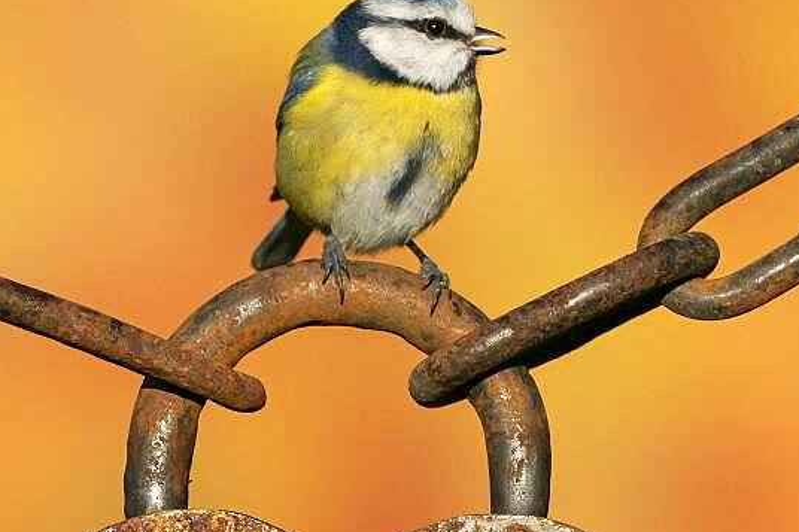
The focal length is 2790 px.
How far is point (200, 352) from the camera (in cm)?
68.7
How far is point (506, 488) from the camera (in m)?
0.707
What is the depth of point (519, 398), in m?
0.702
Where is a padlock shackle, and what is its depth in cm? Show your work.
Position in the image: (325, 309)
Edges: (146, 380), (534, 383)
Apparent size = sqrt((534 - 146)**2 + (383 - 380)**2) = 388 px
True size ~ 9.7 cm
Depth = focal length * true size / apparent size = 2790 * 9.7 / 388 = 69.7 cm
